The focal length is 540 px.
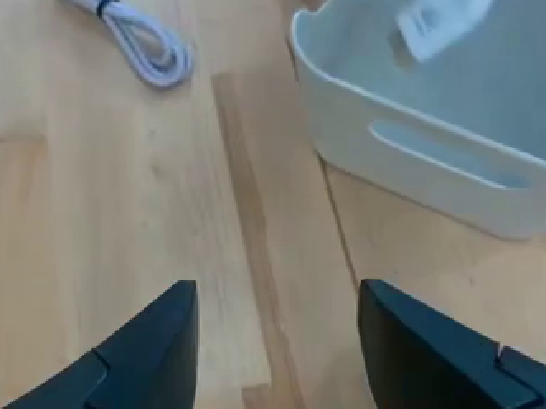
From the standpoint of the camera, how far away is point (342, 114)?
0.214 meters

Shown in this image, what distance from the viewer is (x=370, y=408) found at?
222mm

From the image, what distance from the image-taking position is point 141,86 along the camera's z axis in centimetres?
27.8

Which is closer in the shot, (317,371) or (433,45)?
(317,371)

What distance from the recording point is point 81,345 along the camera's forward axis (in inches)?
9.18

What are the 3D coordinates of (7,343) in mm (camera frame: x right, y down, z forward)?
(-120, 63, 234)

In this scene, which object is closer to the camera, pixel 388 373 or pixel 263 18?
pixel 388 373

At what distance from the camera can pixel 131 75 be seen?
28.1 cm

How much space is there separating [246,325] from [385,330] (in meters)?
0.149

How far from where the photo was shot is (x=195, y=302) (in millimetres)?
96

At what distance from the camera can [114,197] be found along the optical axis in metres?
0.257

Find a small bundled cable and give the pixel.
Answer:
(119, 15)

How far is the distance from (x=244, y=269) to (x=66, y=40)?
163 mm

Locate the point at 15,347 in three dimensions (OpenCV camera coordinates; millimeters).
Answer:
(-116, 64, 234)

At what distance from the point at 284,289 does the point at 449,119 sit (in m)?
0.115

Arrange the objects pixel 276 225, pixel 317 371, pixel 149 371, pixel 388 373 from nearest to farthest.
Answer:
1. pixel 149 371
2. pixel 388 373
3. pixel 317 371
4. pixel 276 225

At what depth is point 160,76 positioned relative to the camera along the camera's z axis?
27.2 centimetres

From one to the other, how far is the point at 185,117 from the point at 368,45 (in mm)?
101
